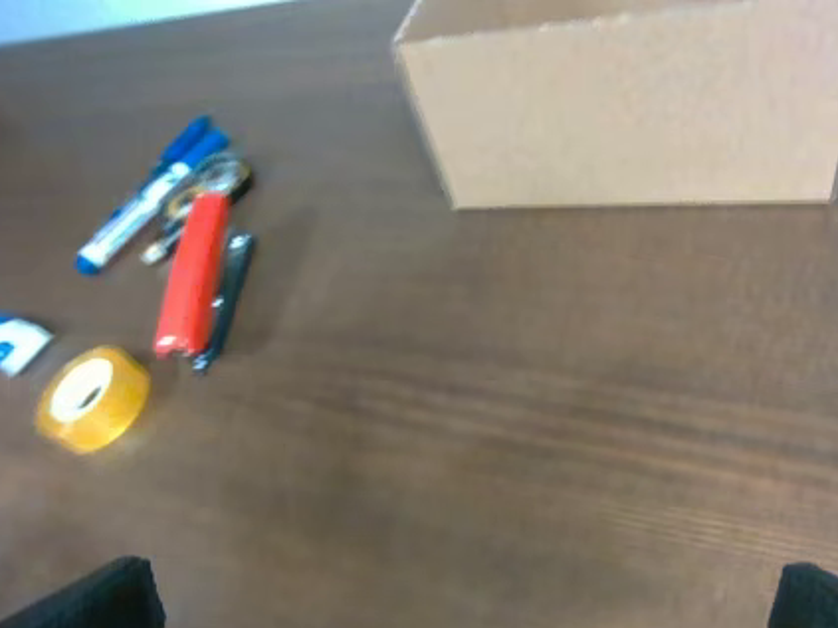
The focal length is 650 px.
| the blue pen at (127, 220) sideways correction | 23.6 cm left |
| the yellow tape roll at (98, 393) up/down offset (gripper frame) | 8.8 cm down |
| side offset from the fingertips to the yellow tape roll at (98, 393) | 19.8 cm left |
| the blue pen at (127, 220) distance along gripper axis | 36.4 cm |
